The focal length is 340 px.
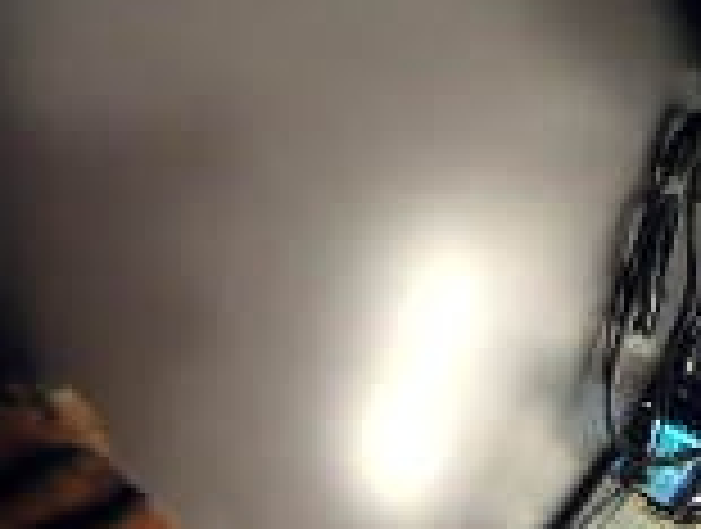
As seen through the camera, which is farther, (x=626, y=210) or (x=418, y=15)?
(x=626, y=210)

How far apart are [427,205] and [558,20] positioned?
0.107 metres

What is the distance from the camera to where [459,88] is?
105 millimetres

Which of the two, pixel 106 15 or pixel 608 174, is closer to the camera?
pixel 106 15

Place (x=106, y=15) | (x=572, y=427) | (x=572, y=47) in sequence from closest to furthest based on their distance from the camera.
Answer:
(x=106, y=15) → (x=572, y=47) → (x=572, y=427)

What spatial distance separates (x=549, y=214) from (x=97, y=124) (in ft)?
0.538

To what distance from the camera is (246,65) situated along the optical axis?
0.086 meters

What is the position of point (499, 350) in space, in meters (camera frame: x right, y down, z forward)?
(0.061, 0.036, 0.134)

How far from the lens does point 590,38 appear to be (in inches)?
4.73

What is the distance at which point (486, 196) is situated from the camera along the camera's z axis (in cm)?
11.4

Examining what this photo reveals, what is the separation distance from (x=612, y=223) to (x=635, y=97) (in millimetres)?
70

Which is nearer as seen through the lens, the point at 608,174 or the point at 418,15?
the point at 418,15

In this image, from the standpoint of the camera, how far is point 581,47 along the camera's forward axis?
0.119 m

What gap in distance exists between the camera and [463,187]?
114 millimetres

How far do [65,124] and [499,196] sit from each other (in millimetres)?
144

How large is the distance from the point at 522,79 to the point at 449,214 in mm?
60

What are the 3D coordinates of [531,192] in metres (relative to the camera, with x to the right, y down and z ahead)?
(0.070, -0.026, 0.120)

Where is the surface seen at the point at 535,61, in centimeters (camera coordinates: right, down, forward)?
(7.4, -7.7, 10.9)

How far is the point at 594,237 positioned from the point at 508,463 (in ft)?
0.416

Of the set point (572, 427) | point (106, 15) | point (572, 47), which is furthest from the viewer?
point (572, 427)

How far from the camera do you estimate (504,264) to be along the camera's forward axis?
123 mm

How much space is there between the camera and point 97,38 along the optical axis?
70 mm

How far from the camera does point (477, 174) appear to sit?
11.4cm
